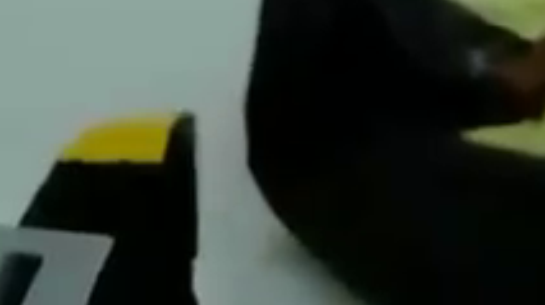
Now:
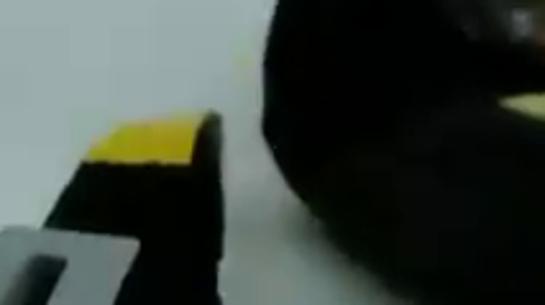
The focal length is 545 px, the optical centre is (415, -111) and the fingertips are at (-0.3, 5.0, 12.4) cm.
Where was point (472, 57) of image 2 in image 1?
[431, 95]
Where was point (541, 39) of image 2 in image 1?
[497, 75]
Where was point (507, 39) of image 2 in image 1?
[465, 76]
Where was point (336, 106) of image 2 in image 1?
[306, 146]
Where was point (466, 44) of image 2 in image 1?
[427, 82]
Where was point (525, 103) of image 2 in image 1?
[485, 135]
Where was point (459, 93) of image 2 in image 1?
[420, 129]
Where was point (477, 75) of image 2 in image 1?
[436, 112]
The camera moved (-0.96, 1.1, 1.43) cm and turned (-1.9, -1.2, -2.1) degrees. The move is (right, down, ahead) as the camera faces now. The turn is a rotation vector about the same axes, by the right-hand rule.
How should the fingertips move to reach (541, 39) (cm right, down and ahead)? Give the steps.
Same point in image 1: (497, 75)
Lens distortion: small
Without the rotation = (497, 75) rotated by (1.9, 1.2, 2.1) degrees = (501, 59)
Shift in x = 501 − 541 = -40 px
Pixels from centre = 501 − 415 = 86 px
Depth = (focal length × move right − pixels from centre × move ahead) / shift = (545 × (-0.96) − 86 × 1.43) / (-40) = (-523.2 − 122.98) / (-40) = -646.18 / (-40) = 16.2 cm
Right of the camera ≈ 3.9 cm
Down from the camera ≈ 4.6 cm
From the fingertips = (right, down, depth) − fingertips = (3.9, 4.6, 16.2) − (-0.3, 5.0, 12.4) = (4.2, -0.4, 3.8) cm
Between the fingers? no
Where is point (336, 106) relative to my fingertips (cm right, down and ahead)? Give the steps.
Same point in image 1: (306, 146)
Lens distortion: too large to triangulate
Depth by eye ≈ 11.7 cm
Right of the camera ≈ -1.8 cm
Down from the camera ≈ 5.0 cm
From the fingertips = (right, down, depth) − fingertips = (-1.8, 5.0, 11.7) − (-0.3, 5.0, 12.4) = (-1.5, 0.0, -0.7) cm
Between the fingers? yes
